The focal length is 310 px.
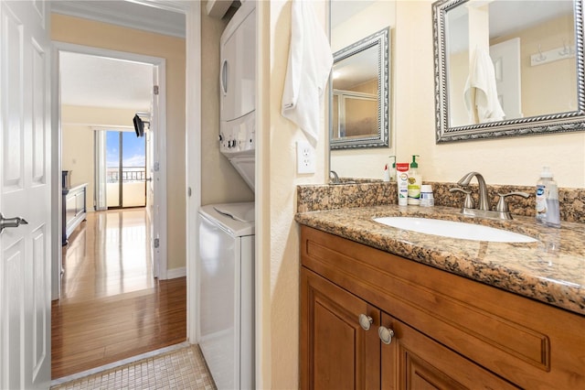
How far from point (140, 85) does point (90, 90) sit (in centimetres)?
114

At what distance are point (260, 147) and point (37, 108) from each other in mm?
1005

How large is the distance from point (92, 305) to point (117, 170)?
6793 millimetres

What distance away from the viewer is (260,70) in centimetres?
111

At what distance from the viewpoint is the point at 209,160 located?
1.96 m

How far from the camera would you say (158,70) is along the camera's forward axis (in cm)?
299

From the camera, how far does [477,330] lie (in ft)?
1.86

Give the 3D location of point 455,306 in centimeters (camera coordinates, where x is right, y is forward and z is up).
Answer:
(32, 61, -22)

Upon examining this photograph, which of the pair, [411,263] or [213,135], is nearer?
[411,263]

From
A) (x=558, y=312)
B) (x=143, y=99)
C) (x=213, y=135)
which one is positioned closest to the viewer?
(x=558, y=312)

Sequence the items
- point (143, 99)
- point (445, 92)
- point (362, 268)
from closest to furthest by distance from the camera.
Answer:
point (362, 268), point (445, 92), point (143, 99)

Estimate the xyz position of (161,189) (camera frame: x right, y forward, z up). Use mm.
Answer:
(-1293, 3023, 59)

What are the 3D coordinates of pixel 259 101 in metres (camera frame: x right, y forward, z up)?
(-0.12, 1.11, 0.34)

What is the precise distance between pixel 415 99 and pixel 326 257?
956 millimetres

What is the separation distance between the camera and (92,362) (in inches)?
68.7

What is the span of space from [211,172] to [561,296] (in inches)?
70.8

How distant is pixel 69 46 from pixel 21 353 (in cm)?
253

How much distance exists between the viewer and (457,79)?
1286 millimetres

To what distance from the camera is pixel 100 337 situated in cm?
201

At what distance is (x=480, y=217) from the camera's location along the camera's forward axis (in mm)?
1048

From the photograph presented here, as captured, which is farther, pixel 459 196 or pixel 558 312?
pixel 459 196

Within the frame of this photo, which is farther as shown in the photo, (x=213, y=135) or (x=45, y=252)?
(x=213, y=135)

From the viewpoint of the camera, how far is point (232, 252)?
122 centimetres
